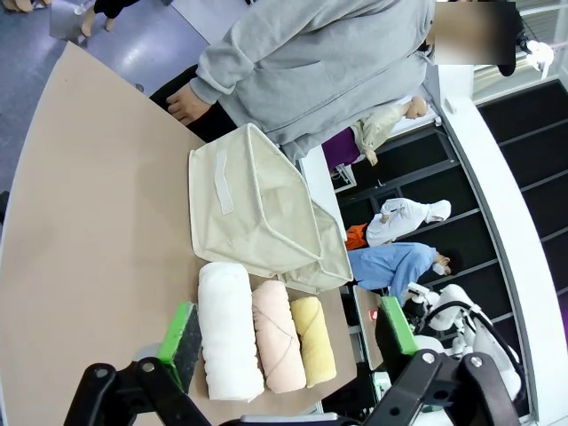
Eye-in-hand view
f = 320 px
* **pixel (438,184) depth from viewpoint (feet):** 14
* **pixel (492,95) depth from viewpoint (feet):** 12
* **pixel (445,86) depth from viewpoint (feet):** 12
* **pixel (492,279) depth from viewpoint (feet):** 12
* **pixel (193,301) or pixel (297,209) in front:** pixel (193,301)
